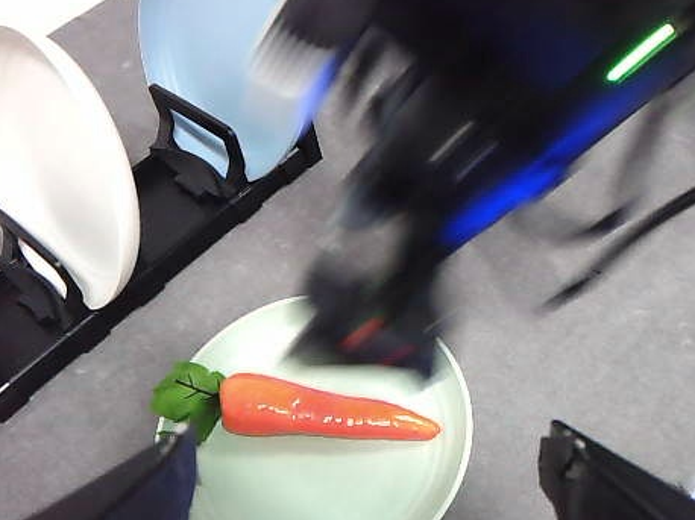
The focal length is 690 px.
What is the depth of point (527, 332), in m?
0.475
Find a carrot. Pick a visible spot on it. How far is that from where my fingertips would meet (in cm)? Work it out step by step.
Where the fingertips would meet: at (370, 446), depth ≈ 13.3 cm
Carrot: at (260, 405), depth ≈ 43.3 cm
Ahead = object depth - fingertip depth = 43.3 - 13.3 = 30.0 cm
Right of the fingertips ≈ -7.0 cm
Down from the fingertips ≈ 3.5 cm
Distance = √(ahead² + right² + down²) = √(30.0² + (-7.0)² + 3.5²) = 31.0 cm
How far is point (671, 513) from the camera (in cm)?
9.3
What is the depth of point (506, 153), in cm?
24.7
